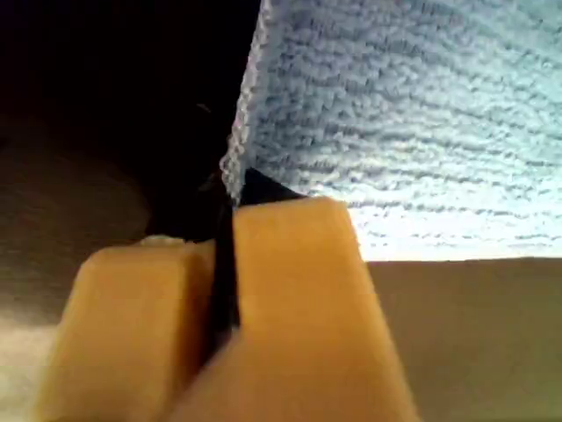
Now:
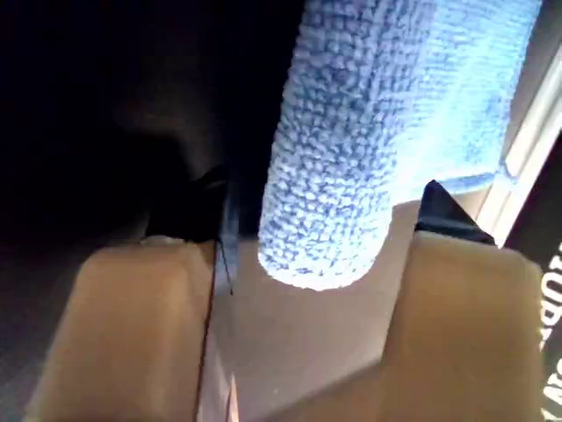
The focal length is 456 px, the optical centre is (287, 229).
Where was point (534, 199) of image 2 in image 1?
out of view
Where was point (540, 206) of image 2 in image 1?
out of view
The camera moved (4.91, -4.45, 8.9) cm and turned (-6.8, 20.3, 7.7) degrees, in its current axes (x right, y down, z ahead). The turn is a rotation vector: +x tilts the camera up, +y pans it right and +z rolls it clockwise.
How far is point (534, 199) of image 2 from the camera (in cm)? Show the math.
Same point in image 1: out of view, so can't triangulate
Estimated depth ≈ 39.4 cm
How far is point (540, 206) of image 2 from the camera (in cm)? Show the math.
Same point in image 1: out of view, so can't triangulate
Estimated depth ≈ 39.4 cm
